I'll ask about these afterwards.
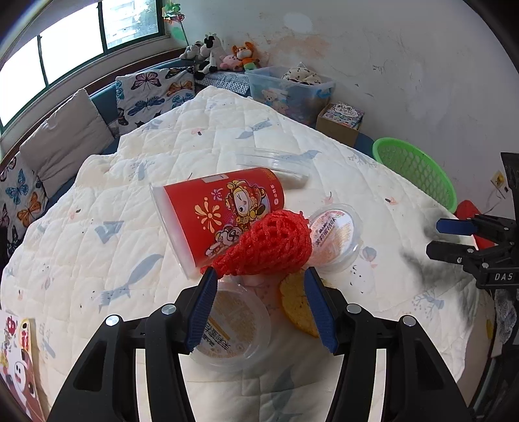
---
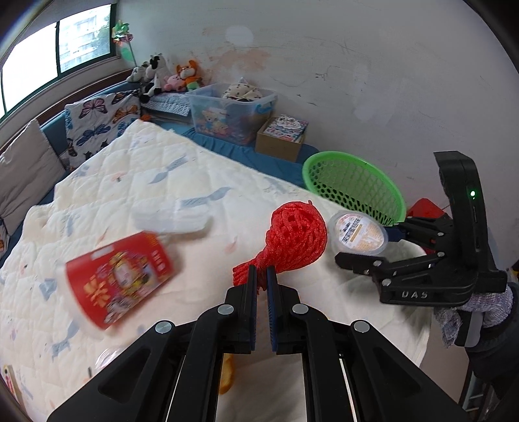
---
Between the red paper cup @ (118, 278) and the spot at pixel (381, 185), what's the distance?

57.8 cm

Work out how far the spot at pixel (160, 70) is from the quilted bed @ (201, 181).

138.2 cm

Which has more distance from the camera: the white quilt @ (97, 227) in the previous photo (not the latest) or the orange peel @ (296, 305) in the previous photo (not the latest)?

the white quilt

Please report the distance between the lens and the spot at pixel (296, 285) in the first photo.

15.8 cm

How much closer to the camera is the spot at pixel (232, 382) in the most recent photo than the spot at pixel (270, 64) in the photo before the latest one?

89.0 cm

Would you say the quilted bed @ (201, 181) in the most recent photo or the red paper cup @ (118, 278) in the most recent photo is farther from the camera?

the quilted bed

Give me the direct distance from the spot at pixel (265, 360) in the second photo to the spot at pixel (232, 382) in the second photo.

4.2 cm

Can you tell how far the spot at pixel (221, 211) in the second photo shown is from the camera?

27.3 cm

